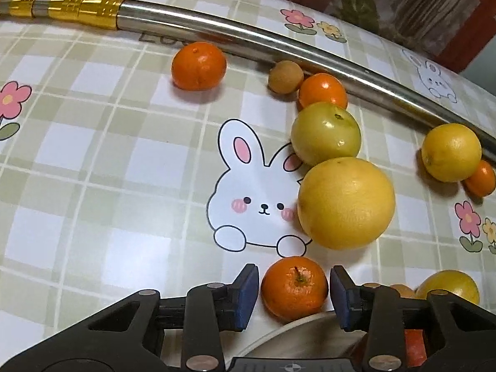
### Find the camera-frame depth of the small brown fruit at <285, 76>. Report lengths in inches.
about 8.9 inches

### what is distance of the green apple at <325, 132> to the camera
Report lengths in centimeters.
about 18.8 centimeters

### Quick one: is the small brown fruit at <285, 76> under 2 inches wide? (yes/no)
yes

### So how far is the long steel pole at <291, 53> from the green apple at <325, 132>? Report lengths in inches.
about 3.7 inches

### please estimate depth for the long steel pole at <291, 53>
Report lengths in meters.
about 0.236 meters

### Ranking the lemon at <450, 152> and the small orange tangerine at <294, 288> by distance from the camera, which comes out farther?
the lemon

